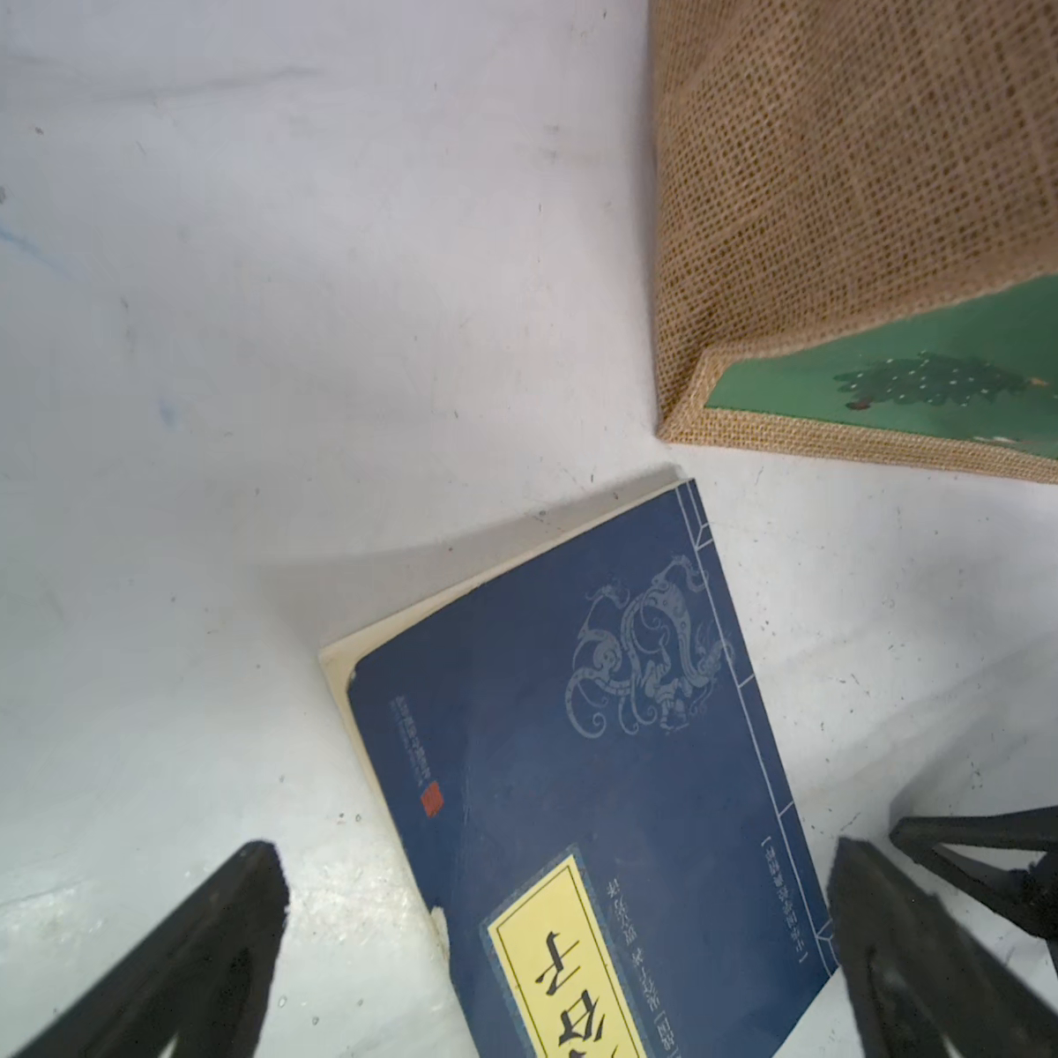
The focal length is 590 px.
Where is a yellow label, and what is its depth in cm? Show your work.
Position in the image: (547, 938)
Endpoints: (513, 991), (608, 956)
Apparent size = sqrt((608 - 513)^2 + (991 - 956)^2) = 101 px
Physical size ≈ 3.0 cm
Distance from the camera = focal length * physical size / apparent size = 590 * 3.0 / 101 = 17.5 cm
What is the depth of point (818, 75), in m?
0.148
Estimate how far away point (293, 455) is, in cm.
15.4
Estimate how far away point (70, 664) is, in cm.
13.2
